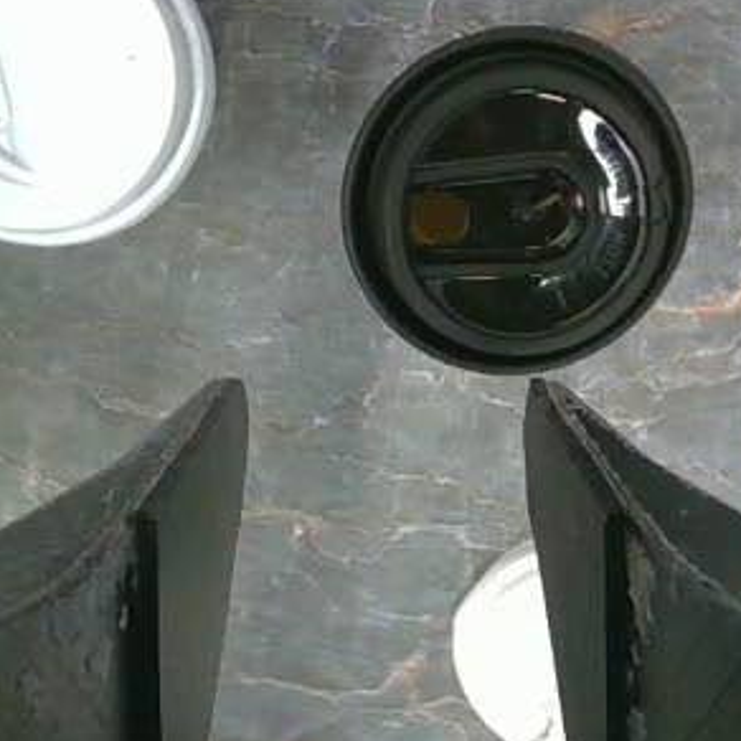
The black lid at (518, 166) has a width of 8.7 centimetres.
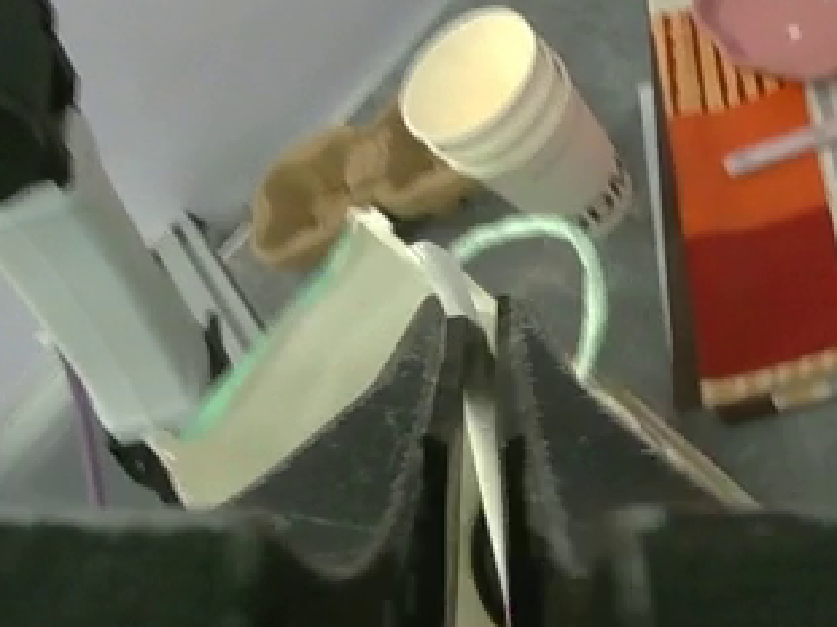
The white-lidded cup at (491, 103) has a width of 7.4 centimetres.
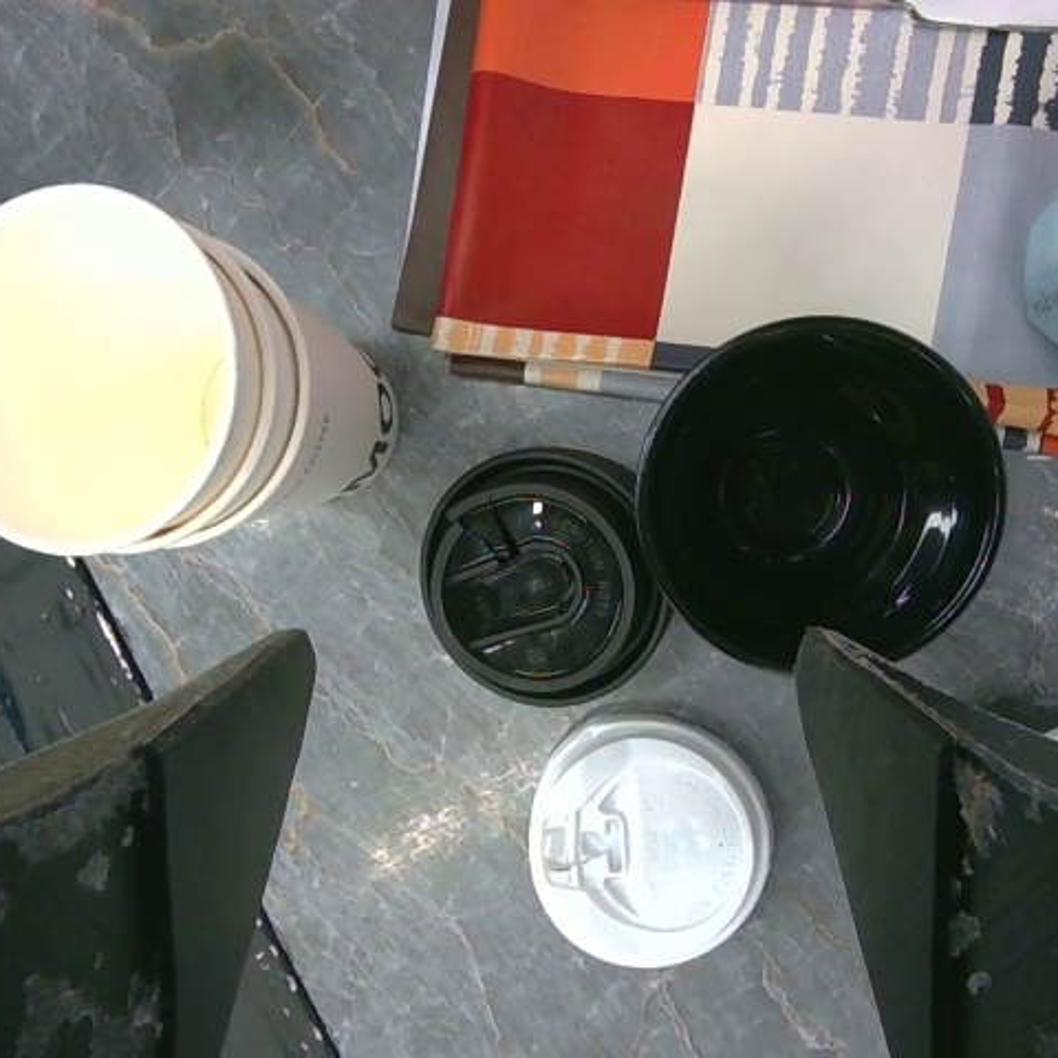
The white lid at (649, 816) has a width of 8.7 centimetres.
